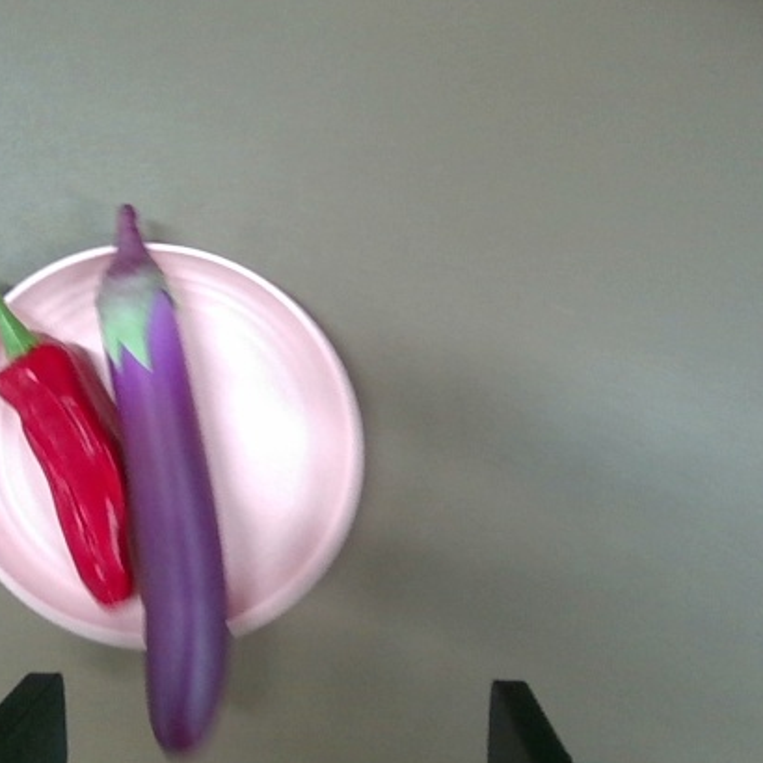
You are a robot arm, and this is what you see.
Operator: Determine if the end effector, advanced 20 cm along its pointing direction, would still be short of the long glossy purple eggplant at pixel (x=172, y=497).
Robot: no
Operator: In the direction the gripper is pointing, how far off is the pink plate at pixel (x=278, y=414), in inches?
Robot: approx. 8.6 in
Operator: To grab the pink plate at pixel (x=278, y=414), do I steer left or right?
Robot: left
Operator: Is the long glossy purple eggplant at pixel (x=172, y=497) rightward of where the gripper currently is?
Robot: no
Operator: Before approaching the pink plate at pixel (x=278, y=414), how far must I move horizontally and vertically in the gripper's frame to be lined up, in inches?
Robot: left 0.6 in, then up 2.4 in
